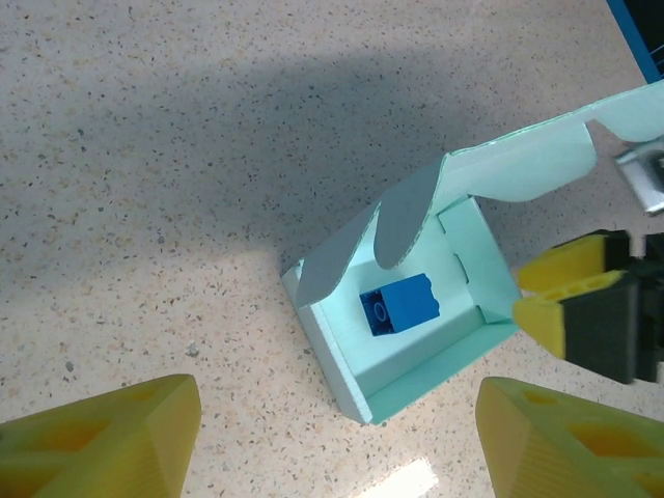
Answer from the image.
Query: I need to know: is the spot at (408, 454) over 0.1 metres from the camera?
Result: yes
Query: What's the z-distance of the spot at (416, 329) from the camera? I need it in meters. Leave out the unit.
Result: 0.303
Query: Is the spot at (324, 358) in front of the spot at (423, 84), as seen from the camera?
Result: yes
Query: Give the depth of the spot at (365, 285) relative to the camera. I need it in meters. Leave out the unit.
Result: 0.297
Query: Measure the straight-line distance from the spot at (365, 285) to the spot at (219, 148). I need it in meters. Leave out the unit.
Result: 0.143
Query: How far does the spot at (423, 84) sit from the spot at (416, 329)? I need it in meters. Leave out the unit.
Result: 0.228
